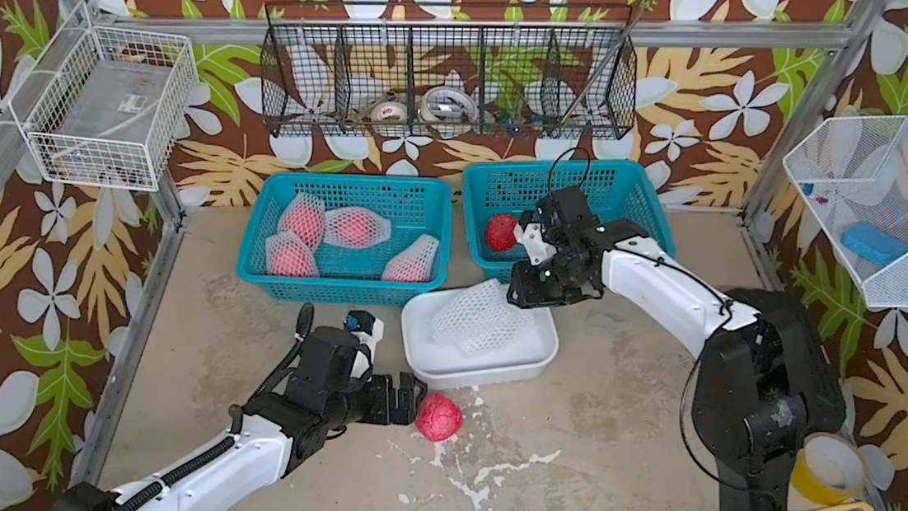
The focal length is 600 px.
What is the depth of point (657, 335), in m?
1.05
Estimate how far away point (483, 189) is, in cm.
118.8
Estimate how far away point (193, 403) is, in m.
0.97
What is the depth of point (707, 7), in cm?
93.6
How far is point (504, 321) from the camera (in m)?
0.97
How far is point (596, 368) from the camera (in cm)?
101.0
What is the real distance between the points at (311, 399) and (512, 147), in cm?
67.6
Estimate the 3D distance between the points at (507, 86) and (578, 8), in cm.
15.8
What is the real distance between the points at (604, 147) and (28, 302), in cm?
98.6
